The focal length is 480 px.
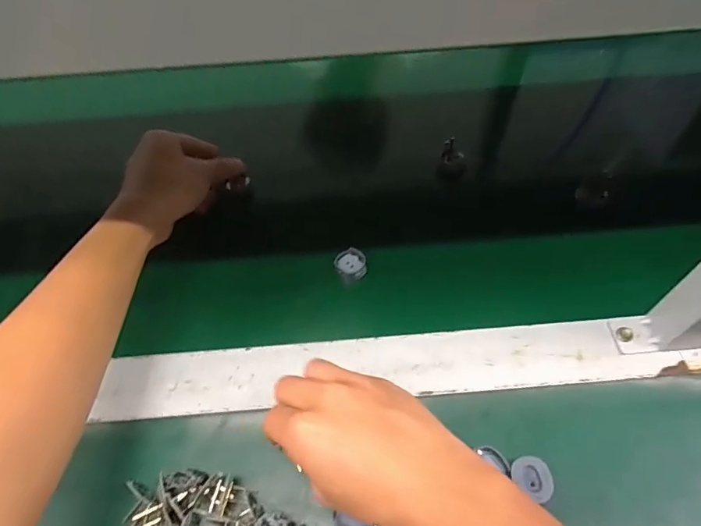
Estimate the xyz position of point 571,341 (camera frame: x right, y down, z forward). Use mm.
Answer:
(171, 61, 367)

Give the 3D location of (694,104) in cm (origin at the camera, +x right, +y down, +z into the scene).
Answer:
(54.8, -25.2, 75.8)

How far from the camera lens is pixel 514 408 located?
338mm

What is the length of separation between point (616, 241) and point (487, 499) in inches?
11.11

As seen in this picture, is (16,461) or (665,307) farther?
(665,307)

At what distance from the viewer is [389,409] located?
256mm

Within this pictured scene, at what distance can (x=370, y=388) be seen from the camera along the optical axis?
0.883 ft

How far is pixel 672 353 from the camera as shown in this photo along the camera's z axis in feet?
1.180

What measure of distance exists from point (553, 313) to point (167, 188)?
36.5 centimetres

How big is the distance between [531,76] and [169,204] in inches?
21.80

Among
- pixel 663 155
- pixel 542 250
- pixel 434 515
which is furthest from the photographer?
pixel 663 155

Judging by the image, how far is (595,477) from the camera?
1.035ft

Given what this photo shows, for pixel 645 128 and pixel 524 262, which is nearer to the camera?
pixel 524 262

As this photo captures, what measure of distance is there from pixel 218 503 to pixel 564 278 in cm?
34.9

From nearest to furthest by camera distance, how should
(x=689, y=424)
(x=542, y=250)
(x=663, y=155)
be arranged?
(x=689, y=424) → (x=542, y=250) → (x=663, y=155)

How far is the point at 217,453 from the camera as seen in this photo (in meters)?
0.339

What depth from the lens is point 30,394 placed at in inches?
9.79

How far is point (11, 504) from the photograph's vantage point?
0.755 feet

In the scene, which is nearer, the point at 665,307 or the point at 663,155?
the point at 665,307

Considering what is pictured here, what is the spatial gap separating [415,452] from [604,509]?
154 mm

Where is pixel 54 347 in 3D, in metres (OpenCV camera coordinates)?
(-0.164, 0.047, 0.263)

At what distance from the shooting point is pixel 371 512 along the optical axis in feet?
0.768

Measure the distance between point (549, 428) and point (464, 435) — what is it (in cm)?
5.9
